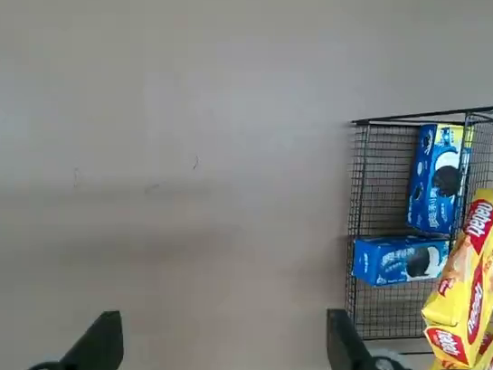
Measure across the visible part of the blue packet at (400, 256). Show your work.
True size ≈ 6.8 cm
Opposite edges: (400, 237), (401, 282)
Size in the image = sqrt((401 - 400)^2 + (282 - 237)^2) = 45 px
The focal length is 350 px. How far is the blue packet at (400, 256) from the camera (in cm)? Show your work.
Distance = focal length * true size / size in the image = 350 * 6.8 / 45 = 52.9 cm
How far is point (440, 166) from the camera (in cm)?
54.5
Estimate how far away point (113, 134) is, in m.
0.565
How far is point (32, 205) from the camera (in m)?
0.569
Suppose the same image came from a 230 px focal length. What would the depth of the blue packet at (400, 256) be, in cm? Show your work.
Distance = focal length * true size / size in the image = 230 * 6.8 / 45 = 34.8 cm
